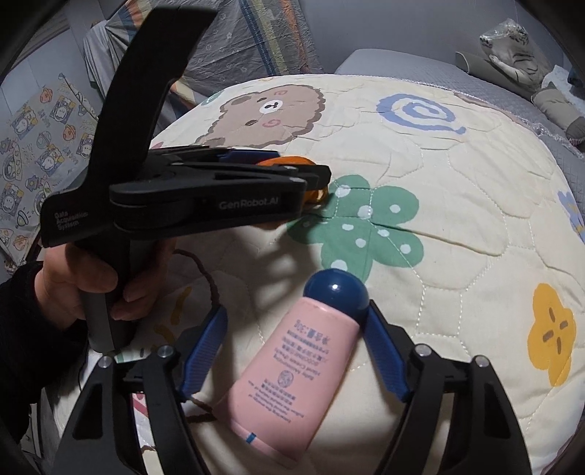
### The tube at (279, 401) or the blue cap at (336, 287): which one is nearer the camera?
The tube.

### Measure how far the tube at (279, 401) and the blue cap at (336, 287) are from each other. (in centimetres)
6.2cm.

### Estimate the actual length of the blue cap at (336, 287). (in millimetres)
34mm.

